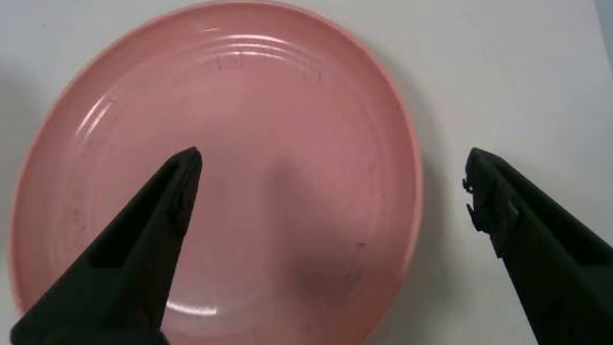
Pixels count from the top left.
What's the depth of the spot at pixel (90, 10) in this frame? Give it in mm.
211 mm
Which of the two, the spot at pixel (228, 171) or the spot at pixel (590, 207), is further from the camera?
The spot at pixel (228, 171)
Checking: how far is the spot at pixel (528, 1) from my camera right now? Give it in mm.
159 mm
The spot at pixel (222, 97) from the shallow round pink plate at (236, 113), distance? Give it in mm.
12 mm
